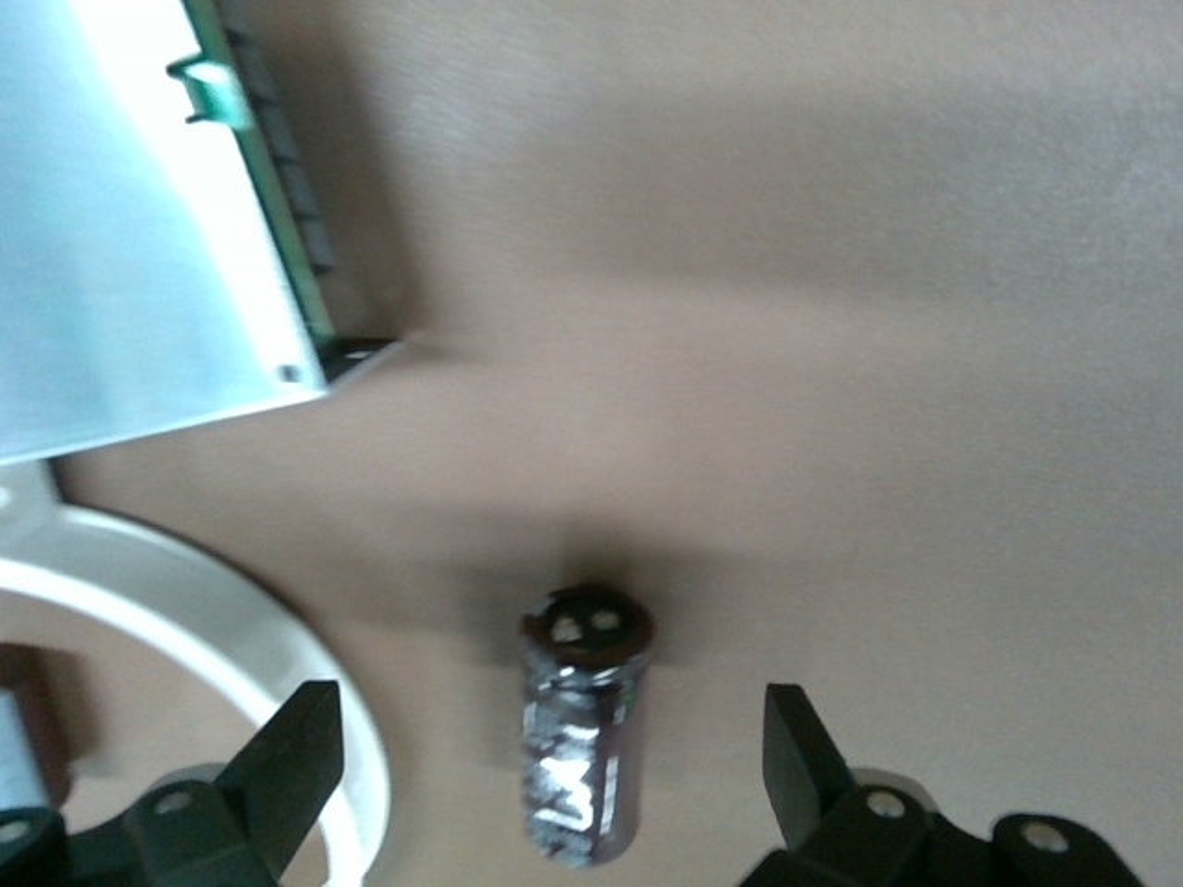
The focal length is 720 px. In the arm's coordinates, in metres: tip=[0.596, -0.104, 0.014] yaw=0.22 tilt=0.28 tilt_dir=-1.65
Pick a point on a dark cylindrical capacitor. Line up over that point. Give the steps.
Dark cylindrical capacitor: pixel (588, 636)
Spot straight below the gripper: (552, 722)
Offset right in the picture ≈ 0.008 m
Offset up in the picture ≈ 0.024 m
Picture right, in the arm's axes = (cos(yaw), sin(yaw)) = (cos(0.22), sin(0.22)) = (0.976, 0.218)
Picture up, in the arm's axes = (-sin(yaw), cos(yaw)) = (-0.218, 0.976)
Move = offset right × picture right + offset up × picture up = 0.008 × (0.976, 0.218) + 0.024 × (-0.218, 0.976) = (0.003, 0.025) m
New position = tip + move = (0.596, -0.104) + (0.003, 0.025) = (0.599, -0.079) m
Distance to move = √(0.003² + 0.025²) = 0.025 m
Lined up already (within 0.02 m)? 0.025 ≥ 0.02, so no
